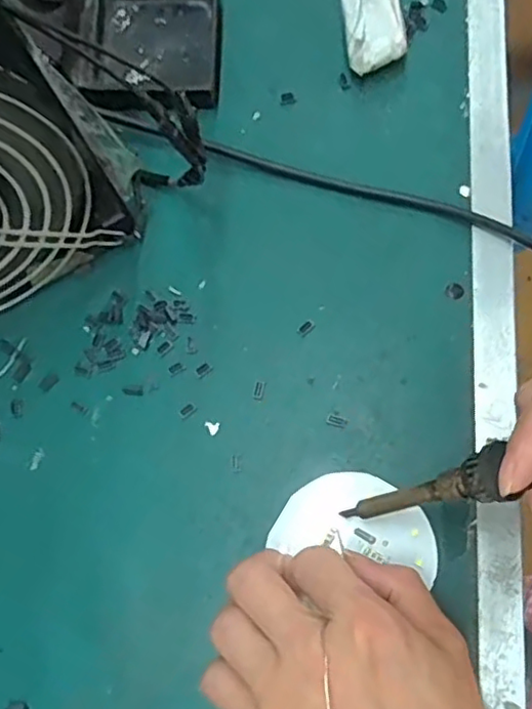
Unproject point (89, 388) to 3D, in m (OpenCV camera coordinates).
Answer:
(-0.084, 0.018, 0.330)

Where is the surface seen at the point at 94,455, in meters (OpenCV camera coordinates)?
(-0.080, 0.049, 0.319)

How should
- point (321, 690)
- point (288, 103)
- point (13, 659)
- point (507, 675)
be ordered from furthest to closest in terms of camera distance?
1. point (288, 103)
2. point (13, 659)
3. point (507, 675)
4. point (321, 690)

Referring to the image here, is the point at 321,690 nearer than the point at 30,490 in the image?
Yes

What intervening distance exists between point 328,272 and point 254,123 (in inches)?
3.71

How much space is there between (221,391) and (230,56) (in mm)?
189

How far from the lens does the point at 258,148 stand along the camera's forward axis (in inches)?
14.23

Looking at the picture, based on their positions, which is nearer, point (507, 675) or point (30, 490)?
point (507, 675)

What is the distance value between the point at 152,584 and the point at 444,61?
12.18 inches

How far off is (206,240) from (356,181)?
82mm

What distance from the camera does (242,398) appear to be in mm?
318

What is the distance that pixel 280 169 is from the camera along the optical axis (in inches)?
13.97

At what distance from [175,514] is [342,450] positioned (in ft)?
0.276

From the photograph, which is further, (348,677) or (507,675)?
(507,675)

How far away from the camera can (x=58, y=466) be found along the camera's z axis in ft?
1.049

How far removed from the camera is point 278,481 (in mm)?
301

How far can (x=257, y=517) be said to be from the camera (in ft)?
0.970

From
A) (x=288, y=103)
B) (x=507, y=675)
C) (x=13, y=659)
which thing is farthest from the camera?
(x=288, y=103)

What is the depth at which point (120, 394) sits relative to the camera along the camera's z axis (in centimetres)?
32.7

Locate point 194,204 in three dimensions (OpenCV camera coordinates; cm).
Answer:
(-3.5, -7.5, 35.6)

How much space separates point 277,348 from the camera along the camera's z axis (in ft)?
1.062

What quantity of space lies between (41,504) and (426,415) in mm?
187

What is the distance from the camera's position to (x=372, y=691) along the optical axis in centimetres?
20.9
